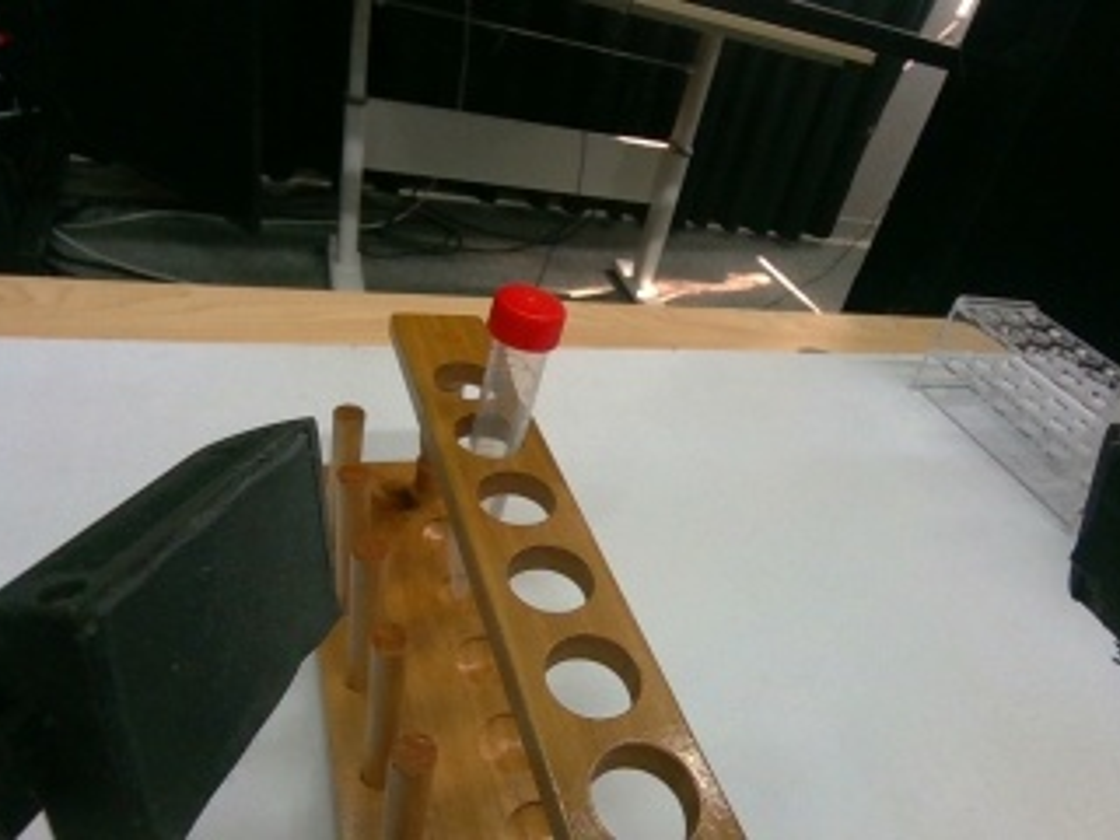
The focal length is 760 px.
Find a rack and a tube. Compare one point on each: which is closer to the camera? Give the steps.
Rack: pixel (572, 614), depth: about 18.7 cm
Tube: pixel (512, 376), depth: about 21.7 cm
Compare the depths: 18.7 < 21.7
Closer to the camera: rack
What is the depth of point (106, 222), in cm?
164.6
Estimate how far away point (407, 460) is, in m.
0.346
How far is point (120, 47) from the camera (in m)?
1.508
